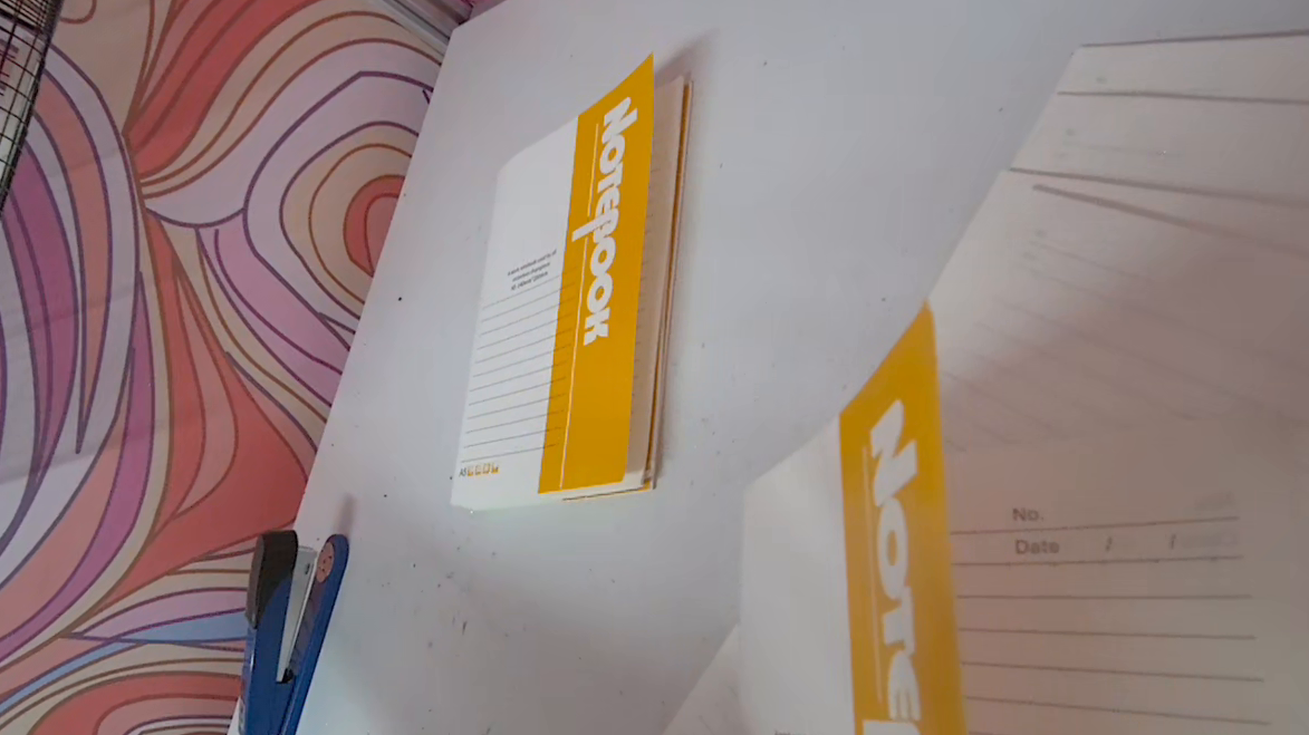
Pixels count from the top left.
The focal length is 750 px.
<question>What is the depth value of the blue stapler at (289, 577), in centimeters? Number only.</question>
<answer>54.1</answer>
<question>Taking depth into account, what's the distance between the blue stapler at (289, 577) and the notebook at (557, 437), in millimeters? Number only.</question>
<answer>270</answer>
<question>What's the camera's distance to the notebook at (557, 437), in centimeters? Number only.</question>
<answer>37.4</answer>
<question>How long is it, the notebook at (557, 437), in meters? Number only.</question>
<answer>0.207</answer>
